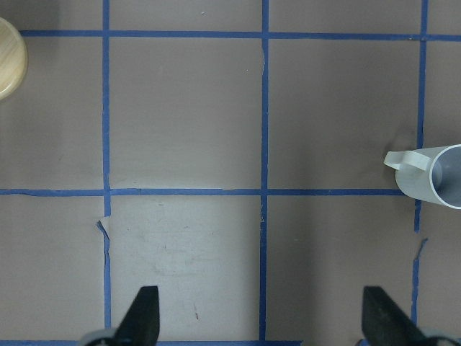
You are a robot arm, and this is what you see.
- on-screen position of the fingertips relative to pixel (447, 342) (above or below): Above.
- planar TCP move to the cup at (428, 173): Right 23 centimeters; up 3 centimeters.
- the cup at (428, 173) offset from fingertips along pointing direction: 27 centimeters.
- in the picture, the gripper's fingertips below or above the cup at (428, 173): Below.
